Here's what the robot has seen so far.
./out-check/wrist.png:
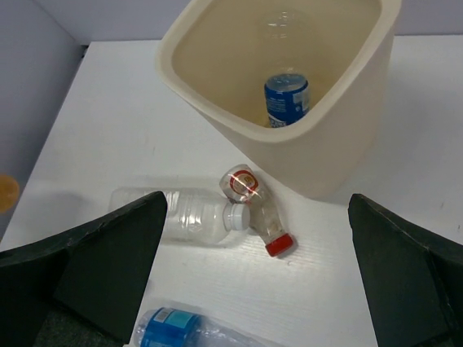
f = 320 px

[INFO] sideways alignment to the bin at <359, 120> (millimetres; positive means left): -100
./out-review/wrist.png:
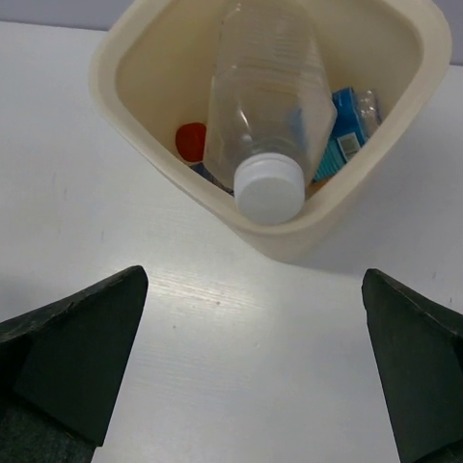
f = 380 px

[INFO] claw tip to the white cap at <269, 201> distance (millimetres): 73
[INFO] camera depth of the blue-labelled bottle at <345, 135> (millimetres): 318
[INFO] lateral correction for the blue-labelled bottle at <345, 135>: right
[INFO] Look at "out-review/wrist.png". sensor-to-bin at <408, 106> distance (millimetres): 241
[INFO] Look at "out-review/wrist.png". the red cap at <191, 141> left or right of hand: left
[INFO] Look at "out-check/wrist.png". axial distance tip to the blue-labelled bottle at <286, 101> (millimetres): 232
